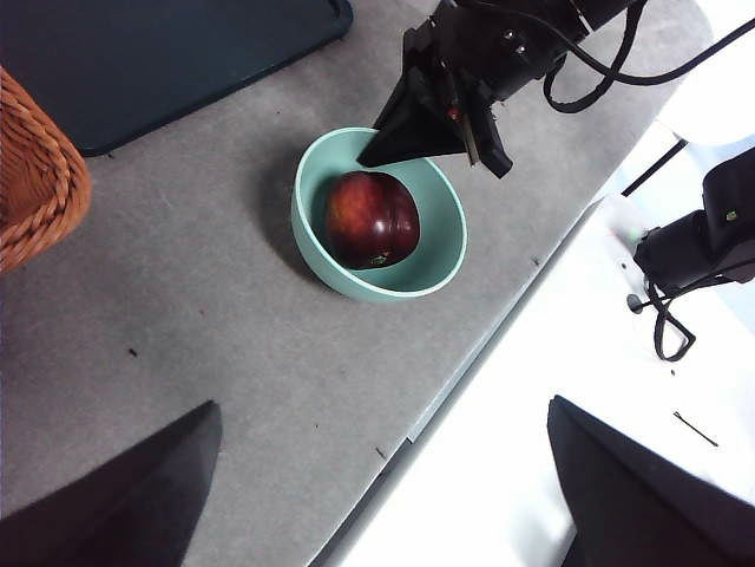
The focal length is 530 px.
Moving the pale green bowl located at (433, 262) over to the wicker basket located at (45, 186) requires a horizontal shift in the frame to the left.
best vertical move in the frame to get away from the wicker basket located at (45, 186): down
